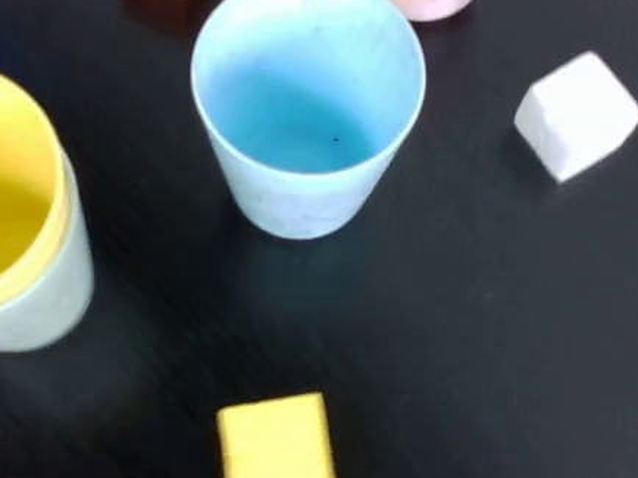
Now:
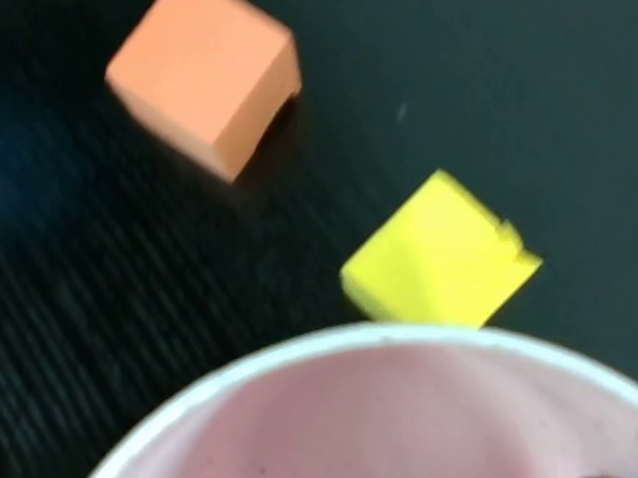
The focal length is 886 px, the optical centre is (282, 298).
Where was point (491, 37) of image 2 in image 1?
out of view
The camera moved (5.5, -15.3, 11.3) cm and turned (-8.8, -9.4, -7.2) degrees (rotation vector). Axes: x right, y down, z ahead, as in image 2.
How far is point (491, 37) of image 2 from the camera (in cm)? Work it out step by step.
Match in image 1: out of view, so can't triangulate
Depth by eye ≈ 25.3 cm
